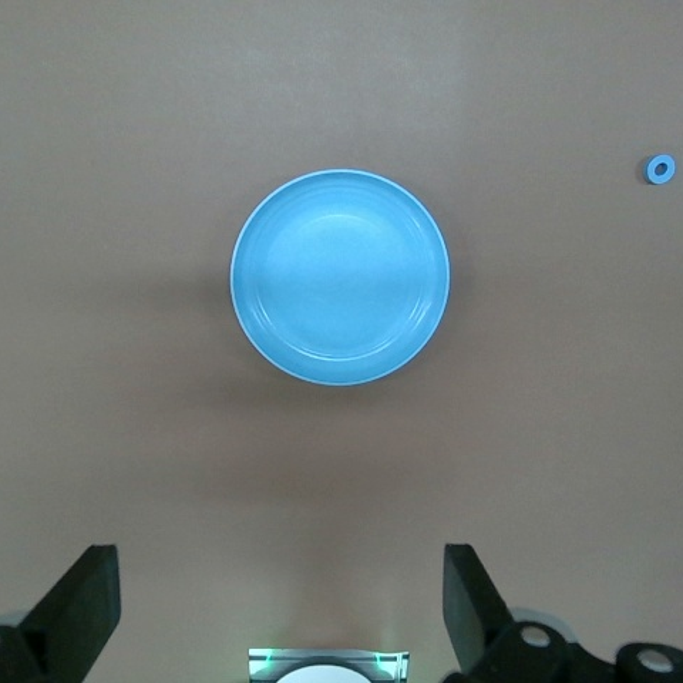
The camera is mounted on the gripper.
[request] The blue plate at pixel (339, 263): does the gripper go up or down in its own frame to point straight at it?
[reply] up
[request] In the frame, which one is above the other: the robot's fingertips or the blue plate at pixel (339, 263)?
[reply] the blue plate at pixel (339, 263)
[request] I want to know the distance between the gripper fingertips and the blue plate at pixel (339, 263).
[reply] 14.7 inches
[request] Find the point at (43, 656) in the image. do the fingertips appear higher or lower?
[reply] higher
